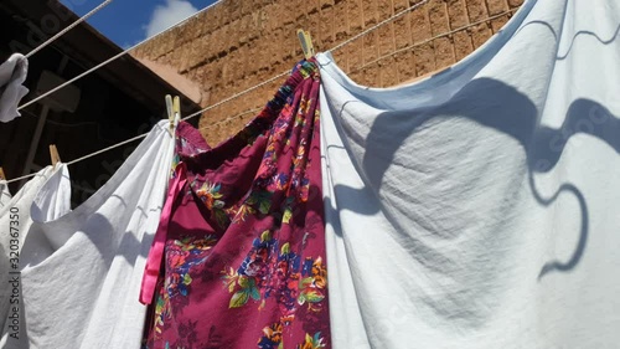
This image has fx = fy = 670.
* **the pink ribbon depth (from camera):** 1.32 m
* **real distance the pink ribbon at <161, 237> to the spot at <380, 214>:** 0.48 m
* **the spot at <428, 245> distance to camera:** 0.99 m
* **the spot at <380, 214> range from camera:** 1.08 m
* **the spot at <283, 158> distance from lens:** 1.26 m
